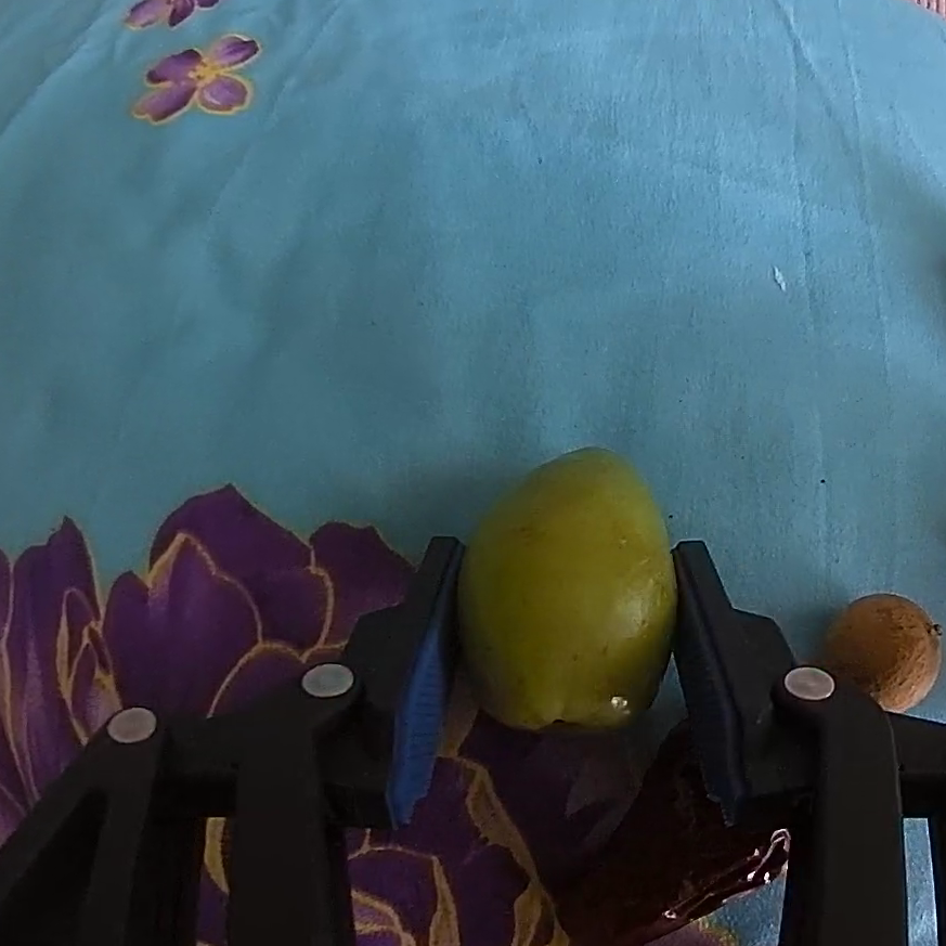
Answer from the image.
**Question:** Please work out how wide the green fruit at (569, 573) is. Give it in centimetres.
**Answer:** 3

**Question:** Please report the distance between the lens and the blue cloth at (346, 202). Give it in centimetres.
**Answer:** 15

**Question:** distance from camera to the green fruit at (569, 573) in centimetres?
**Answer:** 10

